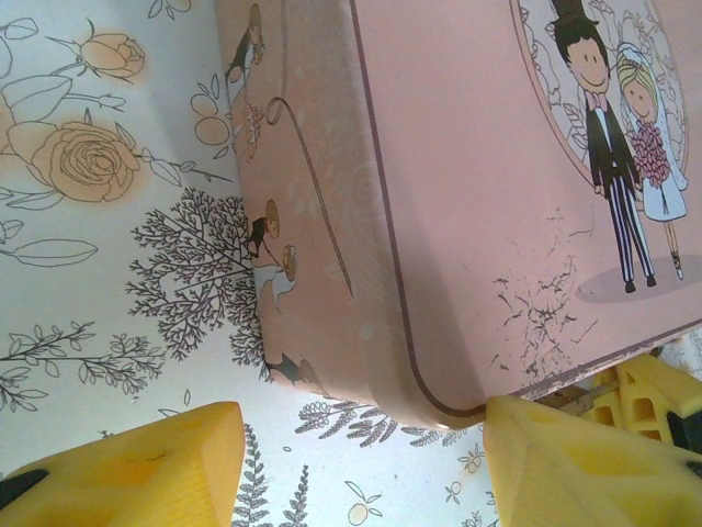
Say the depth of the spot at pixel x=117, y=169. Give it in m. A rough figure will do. 0.14
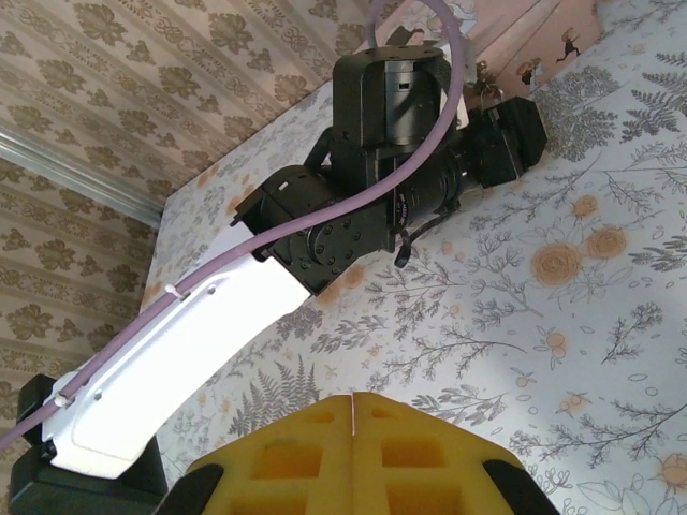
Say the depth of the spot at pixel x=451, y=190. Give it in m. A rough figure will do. 0.32
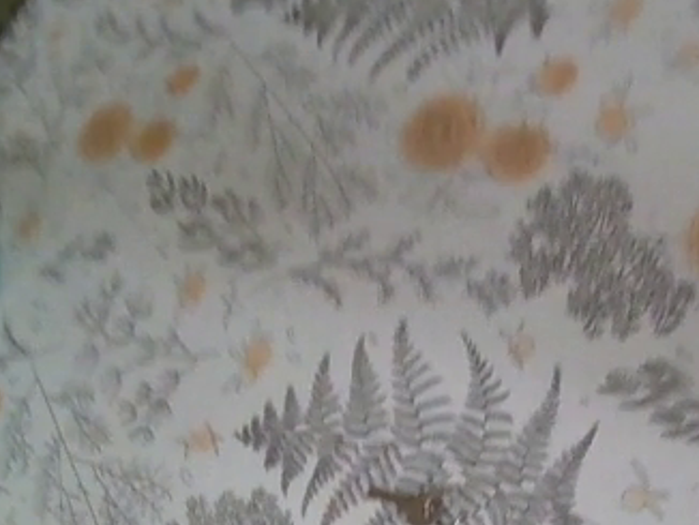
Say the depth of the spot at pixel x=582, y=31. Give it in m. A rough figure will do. 0.37
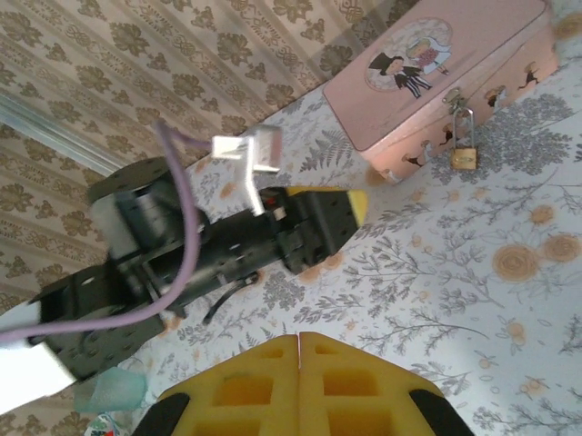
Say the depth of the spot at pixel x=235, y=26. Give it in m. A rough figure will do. 0.63
